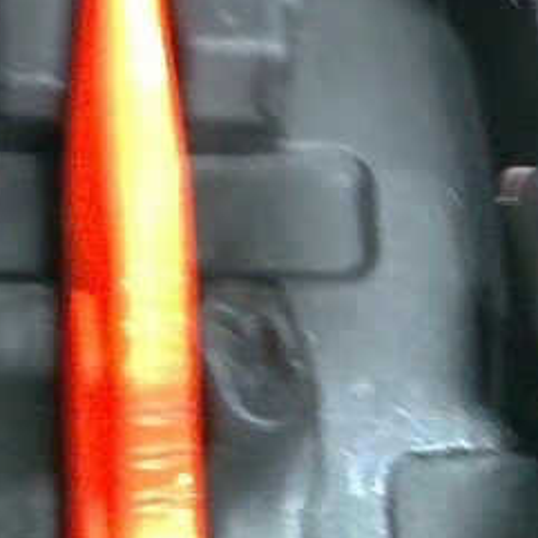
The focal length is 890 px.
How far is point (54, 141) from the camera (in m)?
0.116
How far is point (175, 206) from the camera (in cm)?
11.0
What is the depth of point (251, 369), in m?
0.112
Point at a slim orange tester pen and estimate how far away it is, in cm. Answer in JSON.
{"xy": [128, 266], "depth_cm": 10.5}
